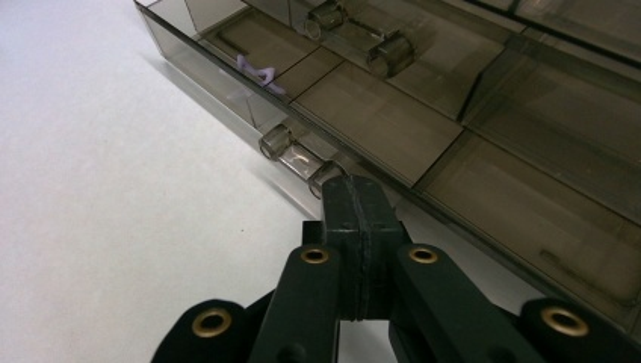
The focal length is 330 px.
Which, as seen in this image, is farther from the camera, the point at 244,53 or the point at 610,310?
the point at 244,53

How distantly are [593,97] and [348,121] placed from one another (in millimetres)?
86

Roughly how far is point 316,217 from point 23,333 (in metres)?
0.104

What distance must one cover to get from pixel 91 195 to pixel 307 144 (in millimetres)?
97

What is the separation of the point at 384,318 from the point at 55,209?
0.446ft

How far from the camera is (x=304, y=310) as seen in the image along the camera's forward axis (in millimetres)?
54

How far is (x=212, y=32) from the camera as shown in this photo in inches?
7.00

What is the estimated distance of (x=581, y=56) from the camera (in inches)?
2.53

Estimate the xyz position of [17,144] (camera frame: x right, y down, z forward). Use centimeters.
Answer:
(-14.1, -1.7, 15.2)

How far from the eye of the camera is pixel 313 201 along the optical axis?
12.3cm

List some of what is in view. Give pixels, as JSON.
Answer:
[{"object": "clear drawer handle", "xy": [297, 156]}]

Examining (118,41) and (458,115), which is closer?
(458,115)

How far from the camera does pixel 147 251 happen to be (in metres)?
0.120

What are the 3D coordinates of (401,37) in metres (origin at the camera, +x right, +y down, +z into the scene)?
(0.022, -0.039, 0.090)

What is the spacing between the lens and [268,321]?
0.052m

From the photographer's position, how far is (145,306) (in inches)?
4.33

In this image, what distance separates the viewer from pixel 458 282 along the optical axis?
0.199ft

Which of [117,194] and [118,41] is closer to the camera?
[117,194]
